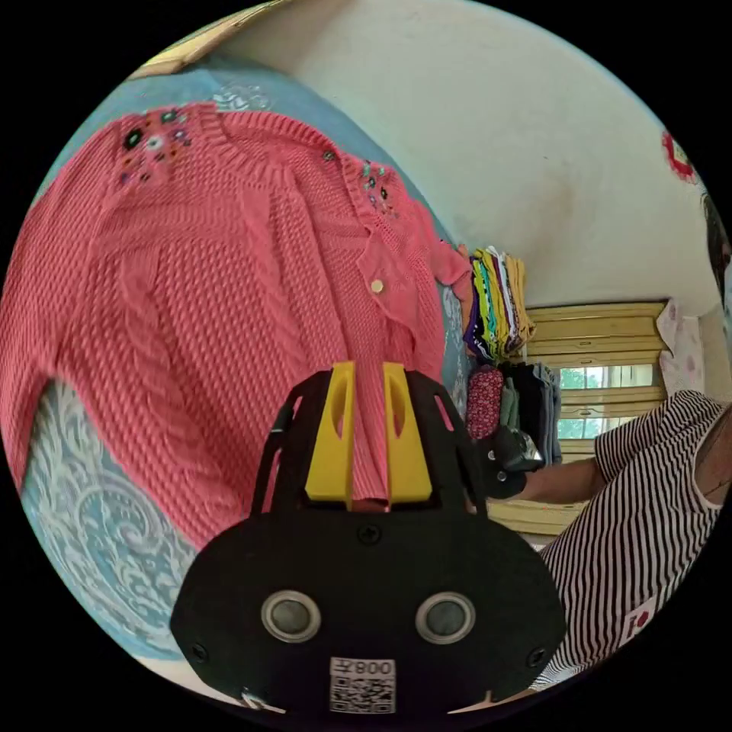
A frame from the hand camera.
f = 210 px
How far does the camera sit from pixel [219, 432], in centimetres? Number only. 16.0
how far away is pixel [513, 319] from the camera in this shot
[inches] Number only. 25.8
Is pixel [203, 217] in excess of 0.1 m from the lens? yes
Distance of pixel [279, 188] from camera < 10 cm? no
